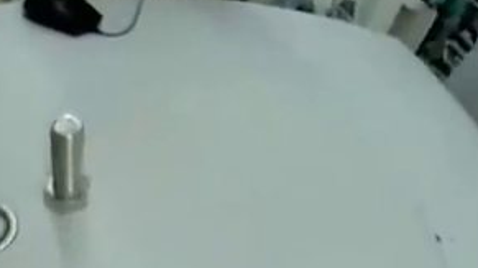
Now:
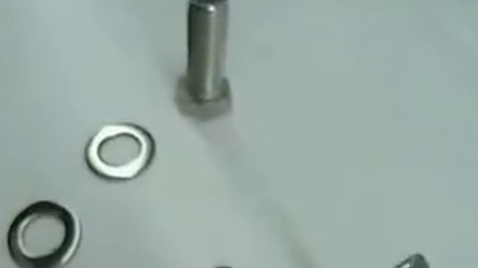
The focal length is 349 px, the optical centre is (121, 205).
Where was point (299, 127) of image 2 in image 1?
[144, 229]
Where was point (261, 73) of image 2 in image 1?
[131, 172]
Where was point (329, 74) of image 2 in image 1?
[196, 179]
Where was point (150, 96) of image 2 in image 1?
[29, 181]
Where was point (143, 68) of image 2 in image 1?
[33, 152]
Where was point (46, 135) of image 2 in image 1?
out of view
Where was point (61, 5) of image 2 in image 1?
out of view
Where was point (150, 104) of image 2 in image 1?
[27, 189]
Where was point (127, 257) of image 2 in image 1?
out of view
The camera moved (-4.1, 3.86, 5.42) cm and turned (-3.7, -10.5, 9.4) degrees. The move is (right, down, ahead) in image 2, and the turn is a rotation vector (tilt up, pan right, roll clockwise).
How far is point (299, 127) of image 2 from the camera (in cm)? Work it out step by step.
In image 1: (144, 229)
Lens distortion: too large to triangulate
Depth by eye ≈ 17.4 cm
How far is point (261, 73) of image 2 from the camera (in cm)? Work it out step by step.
In image 1: (131, 172)
Lens distortion: too large to triangulate
Depth by eye ≈ 19.9 cm
